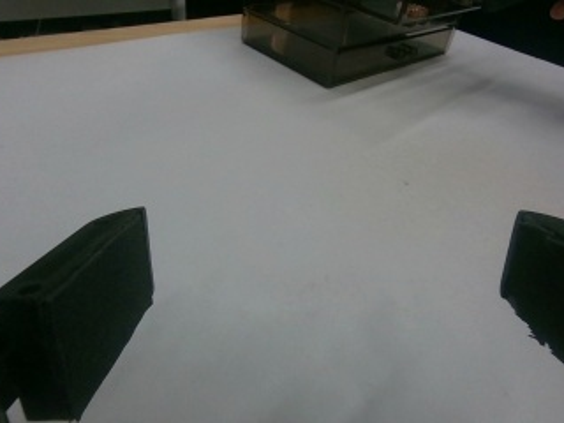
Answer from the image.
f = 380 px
For the organiser box at <349, 41> and the surface at <171, 258>, whose distance to the camera is larger?
Answer:
When the organiser box at <349, 41> and the surface at <171, 258> are compared by camera distance, the farther is the organiser box at <349, 41>.
How far does the surface at <496, 138> lie from the point of view of this shot, in inches? A rough figure will do.
Answer:
The surface at <496, 138> is at a depth of 13 inches.
I want the one farther from the camera, the surface at <385, 44> or the surface at <83, 171>.
Answer:
Between the surface at <385, 44> and the surface at <83, 171>, the greater distance from the camera belongs to the surface at <385, 44>.
What's the length of the vector from the organiser box at <349, 41> to the surface at <171, 258>, in inches? A rough figure will do.
Answer:
The organiser box at <349, 41> and the surface at <171, 258> sit about 10 inches from each other.
Tell me if the surface at <136, 351> is farther away than the surface at <404, 97>.
Answer:
no
Could you estimate how far the surface at <214, 298> is from the camera, in inches? A rough figure will do.
Answer:
The camera depth at the surface at <214, 298> is 7 inches.
how far between the surface at <385, 44> and the surface at <83, 171>
Report lengths in inches. A rough figure will do.
Answer:
The surface at <385, 44> and the surface at <83, 171> sit about 12 inches from each other.
